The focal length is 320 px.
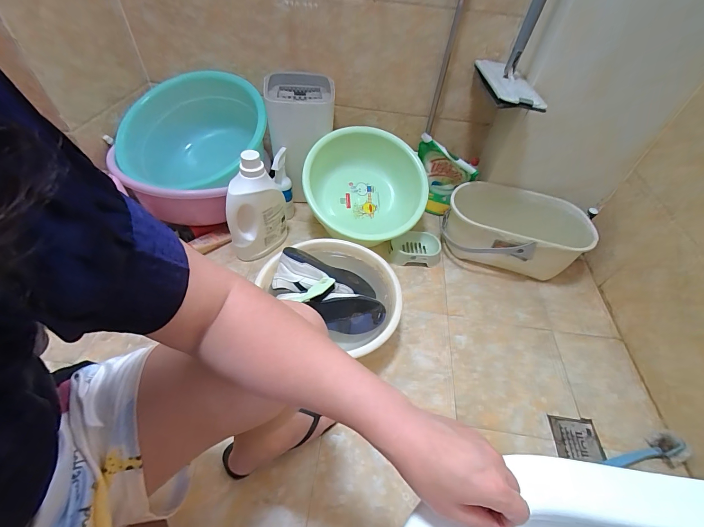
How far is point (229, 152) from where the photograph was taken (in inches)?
42.02

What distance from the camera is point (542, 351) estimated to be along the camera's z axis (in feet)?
2.748

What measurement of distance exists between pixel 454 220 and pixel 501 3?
0.556 metres

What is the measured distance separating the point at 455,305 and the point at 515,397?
271 millimetres

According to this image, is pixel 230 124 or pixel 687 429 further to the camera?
pixel 230 124

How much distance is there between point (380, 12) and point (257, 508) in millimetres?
1199

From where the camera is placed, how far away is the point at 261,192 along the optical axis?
843 mm

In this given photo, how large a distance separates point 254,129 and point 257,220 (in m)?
0.372

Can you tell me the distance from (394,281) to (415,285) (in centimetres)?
19.5

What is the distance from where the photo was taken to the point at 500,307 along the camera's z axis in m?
0.912

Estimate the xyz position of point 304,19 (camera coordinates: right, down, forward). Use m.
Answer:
(-0.122, -0.632, 0.833)

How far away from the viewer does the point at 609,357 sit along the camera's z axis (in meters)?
0.812

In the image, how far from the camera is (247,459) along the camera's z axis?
560 mm

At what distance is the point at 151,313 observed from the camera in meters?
0.247

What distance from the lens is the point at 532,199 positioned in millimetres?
946

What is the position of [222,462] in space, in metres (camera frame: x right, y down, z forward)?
(-0.252, 0.390, 0.629)

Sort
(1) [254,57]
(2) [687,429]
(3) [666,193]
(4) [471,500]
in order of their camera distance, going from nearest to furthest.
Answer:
(4) [471,500]
(2) [687,429]
(3) [666,193]
(1) [254,57]

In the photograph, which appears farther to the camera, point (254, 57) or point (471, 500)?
point (254, 57)

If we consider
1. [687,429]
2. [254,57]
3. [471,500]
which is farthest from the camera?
[254,57]

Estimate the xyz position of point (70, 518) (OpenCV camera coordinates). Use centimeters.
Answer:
(-26.7, 24.2, 30.6)

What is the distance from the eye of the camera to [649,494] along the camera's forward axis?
0.320m

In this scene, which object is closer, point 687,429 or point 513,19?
point 687,429

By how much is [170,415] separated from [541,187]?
1135 mm
